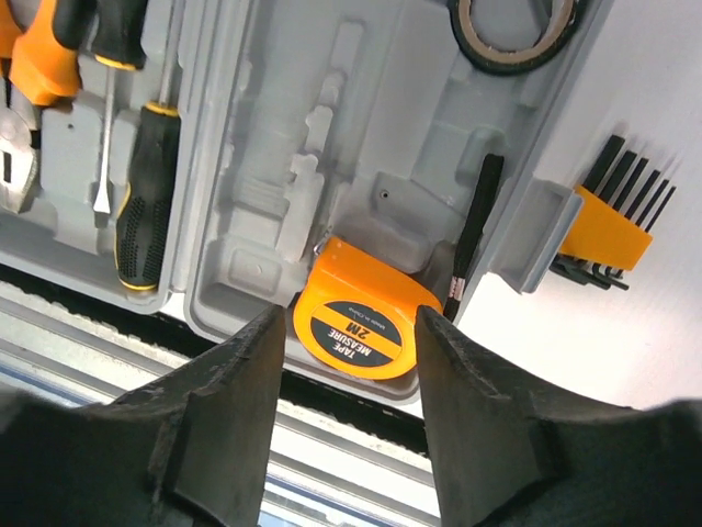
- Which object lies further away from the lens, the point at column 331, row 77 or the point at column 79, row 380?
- It would be the point at column 79, row 380.
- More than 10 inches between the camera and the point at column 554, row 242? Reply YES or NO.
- NO.
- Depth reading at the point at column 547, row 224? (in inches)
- Around 6.1 inches.
